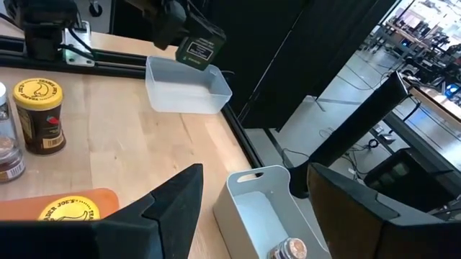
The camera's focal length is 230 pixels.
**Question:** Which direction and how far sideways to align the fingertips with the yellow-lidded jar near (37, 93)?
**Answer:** left: 253 mm

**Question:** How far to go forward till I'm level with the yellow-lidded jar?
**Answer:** 190 mm

